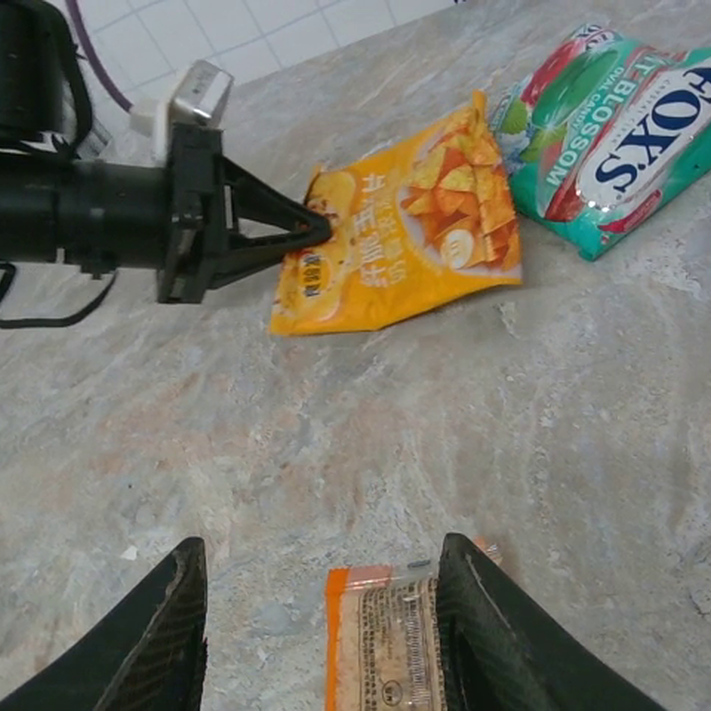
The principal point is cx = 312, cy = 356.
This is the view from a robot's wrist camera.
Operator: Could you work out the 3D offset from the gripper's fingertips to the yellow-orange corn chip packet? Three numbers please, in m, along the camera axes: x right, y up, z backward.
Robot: (0.053, 0.105, -0.228)
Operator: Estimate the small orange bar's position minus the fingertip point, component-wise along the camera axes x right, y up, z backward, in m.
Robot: (0.025, -0.076, -0.125)
